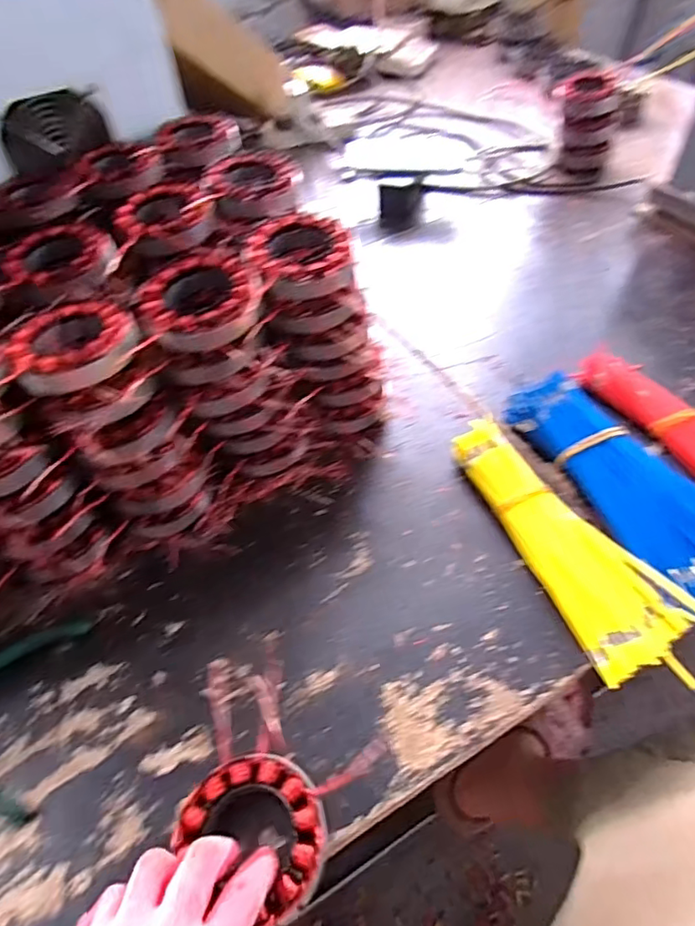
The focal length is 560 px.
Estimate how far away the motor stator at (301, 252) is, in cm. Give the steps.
Opposite edges: (249, 255), (353, 255)
True size ≈ 8.5 cm
Apparent size = 353 - 249 = 104 px
Depth = focal length * true size / apparent size = 560 * 8.5 / 104 = 45.8 cm
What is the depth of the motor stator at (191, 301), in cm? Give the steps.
Opposite edges: (134, 301), (262, 301)
True size ≈ 9.9 cm
Apparent size = 262 - 134 = 128 px
Depth = focal length * true size / apparent size = 560 * 9.9 / 128 = 43.3 cm
